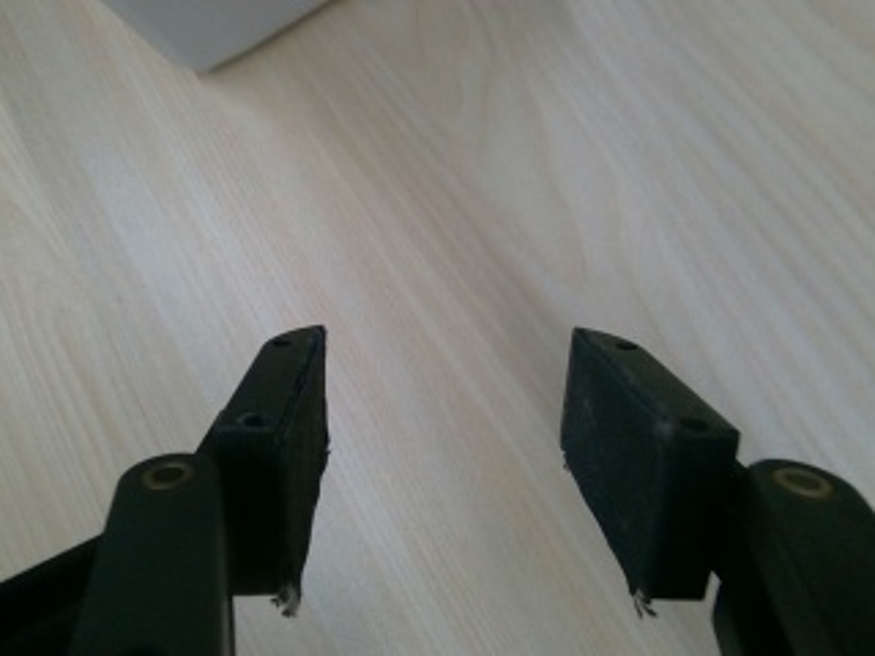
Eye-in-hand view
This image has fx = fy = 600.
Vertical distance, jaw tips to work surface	3 inches
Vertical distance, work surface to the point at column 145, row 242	0 inches
